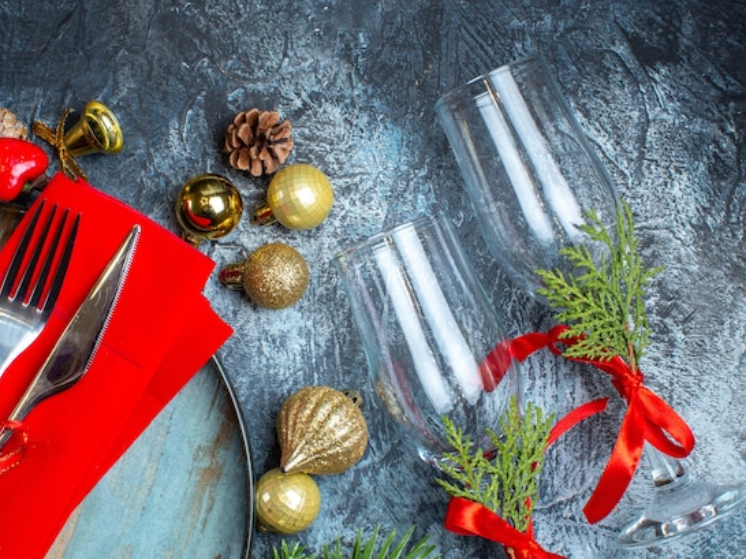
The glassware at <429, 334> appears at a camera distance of 52.6 cm.
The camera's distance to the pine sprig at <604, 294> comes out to 55.3 cm.
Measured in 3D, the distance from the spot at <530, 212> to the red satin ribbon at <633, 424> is 11.5 cm.
